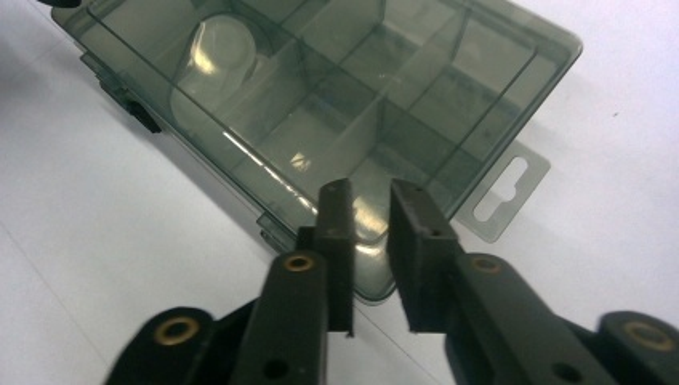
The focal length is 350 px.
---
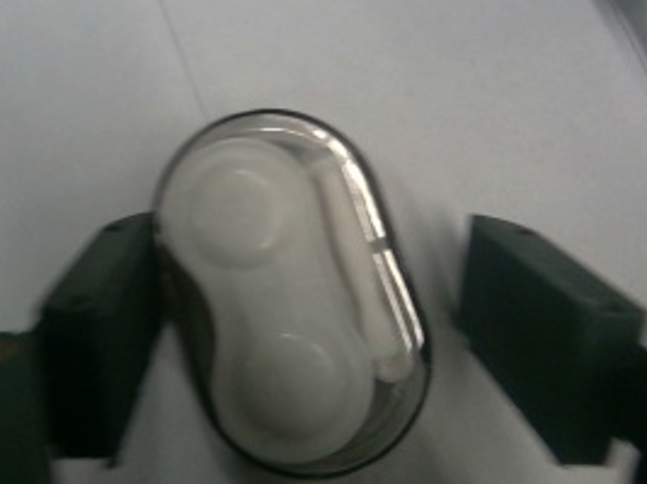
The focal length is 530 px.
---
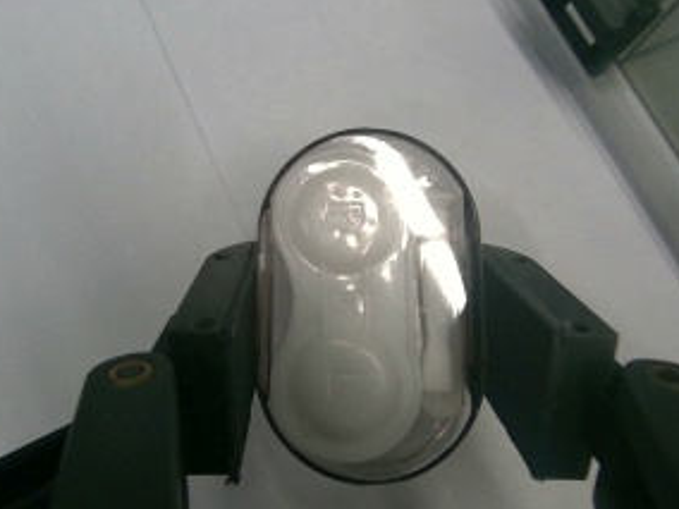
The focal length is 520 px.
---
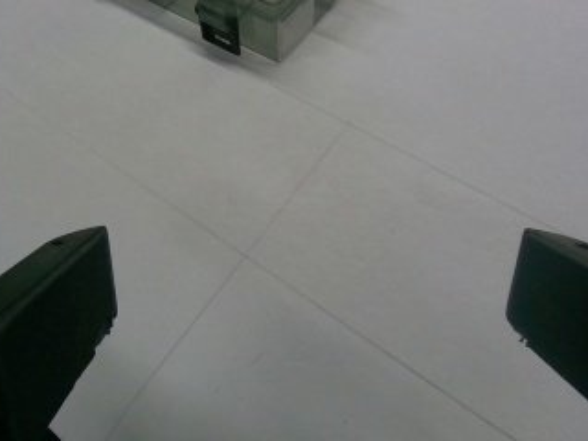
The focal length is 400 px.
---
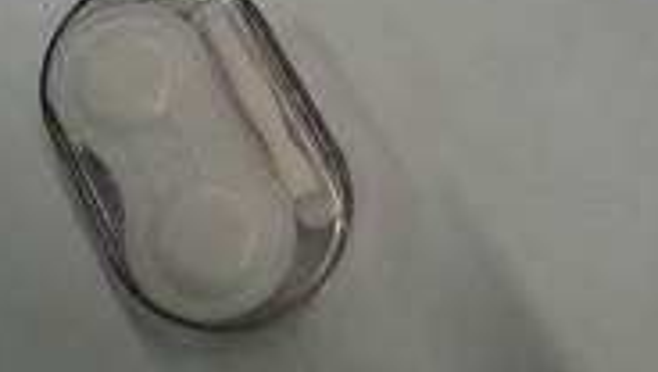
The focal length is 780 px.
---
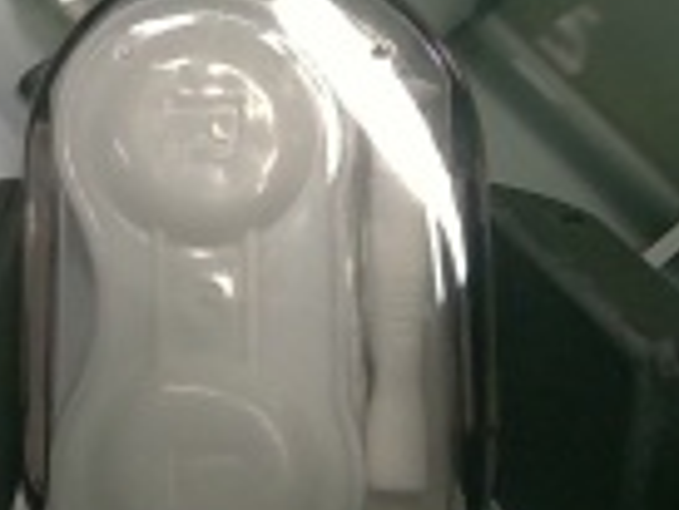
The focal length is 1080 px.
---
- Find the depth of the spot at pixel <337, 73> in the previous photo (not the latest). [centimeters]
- approx. 14.5 centimeters
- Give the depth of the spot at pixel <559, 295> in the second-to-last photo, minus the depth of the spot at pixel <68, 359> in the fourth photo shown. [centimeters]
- 6.8 centimeters
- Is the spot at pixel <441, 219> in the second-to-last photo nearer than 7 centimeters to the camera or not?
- no
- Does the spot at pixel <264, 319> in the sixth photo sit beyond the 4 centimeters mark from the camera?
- yes
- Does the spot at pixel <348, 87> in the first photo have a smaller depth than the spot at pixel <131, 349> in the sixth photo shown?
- no
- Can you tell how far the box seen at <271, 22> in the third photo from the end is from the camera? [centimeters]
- approx. 20.7 centimeters
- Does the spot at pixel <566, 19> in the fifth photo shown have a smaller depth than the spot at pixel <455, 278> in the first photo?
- no
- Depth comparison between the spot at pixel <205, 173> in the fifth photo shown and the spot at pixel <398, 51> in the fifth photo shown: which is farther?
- the spot at pixel <398, 51> in the fifth photo shown
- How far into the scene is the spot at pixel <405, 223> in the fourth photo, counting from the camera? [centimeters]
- approx. 19.8 centimeters
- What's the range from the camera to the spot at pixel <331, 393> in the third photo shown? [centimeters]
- approx. 7.6 centimeters
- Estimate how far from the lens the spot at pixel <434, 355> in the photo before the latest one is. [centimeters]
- approx. 13.5 centimeters
